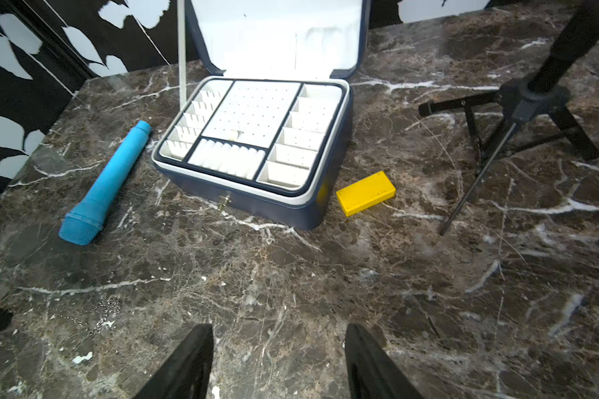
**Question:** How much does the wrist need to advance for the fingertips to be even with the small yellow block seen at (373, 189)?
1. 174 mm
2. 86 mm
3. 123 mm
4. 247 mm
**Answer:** 1.

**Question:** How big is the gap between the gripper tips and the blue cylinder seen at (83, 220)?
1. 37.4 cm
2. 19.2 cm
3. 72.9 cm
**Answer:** 1.

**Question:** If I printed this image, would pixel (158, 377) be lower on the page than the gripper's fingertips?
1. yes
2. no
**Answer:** 1.

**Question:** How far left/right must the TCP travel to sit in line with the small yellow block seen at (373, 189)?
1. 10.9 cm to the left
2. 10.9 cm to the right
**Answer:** 2.

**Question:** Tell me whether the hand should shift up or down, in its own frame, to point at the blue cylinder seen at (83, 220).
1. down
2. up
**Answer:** 1.

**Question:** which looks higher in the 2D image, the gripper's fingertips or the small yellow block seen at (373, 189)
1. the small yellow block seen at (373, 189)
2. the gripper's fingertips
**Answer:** 1.

